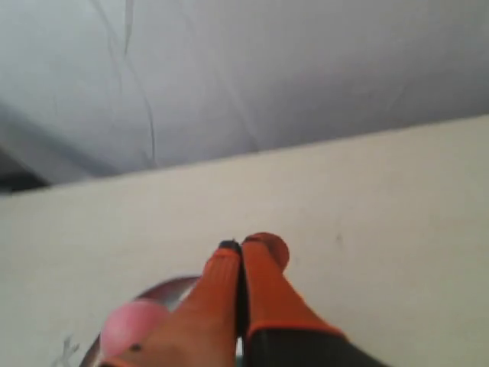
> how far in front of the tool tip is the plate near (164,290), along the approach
29.5cm.
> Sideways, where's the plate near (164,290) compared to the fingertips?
Left: 9.6cm.
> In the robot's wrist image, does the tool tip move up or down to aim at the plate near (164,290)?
Down.
